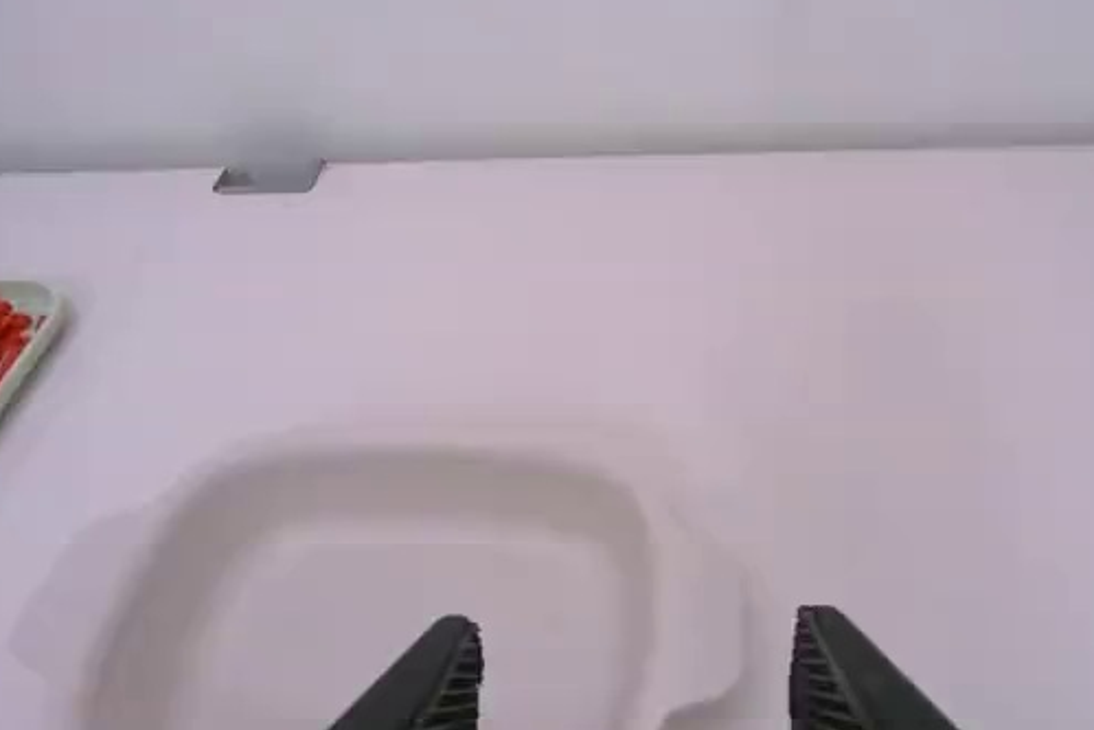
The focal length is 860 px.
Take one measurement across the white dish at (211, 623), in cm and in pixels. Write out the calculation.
Real span ~ 23.7 cm
Opposite edges: (21, 626), (739, 643)
Apparent span = sqrt((739 - 21)**2 + (643 - 626)**2) = 718 px
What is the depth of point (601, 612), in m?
0.315
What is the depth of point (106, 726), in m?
0.268
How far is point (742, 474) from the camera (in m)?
0.365
